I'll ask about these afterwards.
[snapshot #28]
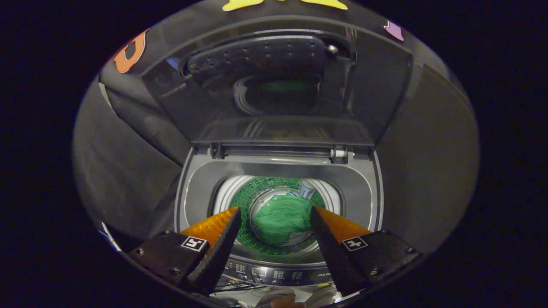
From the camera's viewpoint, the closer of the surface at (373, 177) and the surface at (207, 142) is the surface at (373, 177).
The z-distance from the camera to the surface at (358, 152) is two hundred millimetres.
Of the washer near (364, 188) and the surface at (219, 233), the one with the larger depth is the washer near (364, 188).
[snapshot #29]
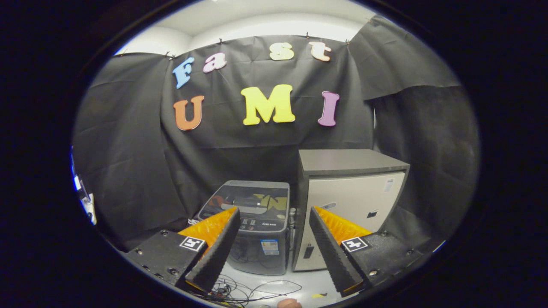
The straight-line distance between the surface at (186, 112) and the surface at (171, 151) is four hundred twenty-four millimetres.
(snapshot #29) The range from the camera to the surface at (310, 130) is nine hundred fifty millimetres.
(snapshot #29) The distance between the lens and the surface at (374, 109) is seven hundred ninety-eight millimetres.
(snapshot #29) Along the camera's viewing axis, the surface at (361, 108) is eight hundred thirty-nine millimetres out.
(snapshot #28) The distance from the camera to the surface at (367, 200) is one hundred sixty-five millimetres.
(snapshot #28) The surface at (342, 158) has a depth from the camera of one hundred ninety-five millimetres.
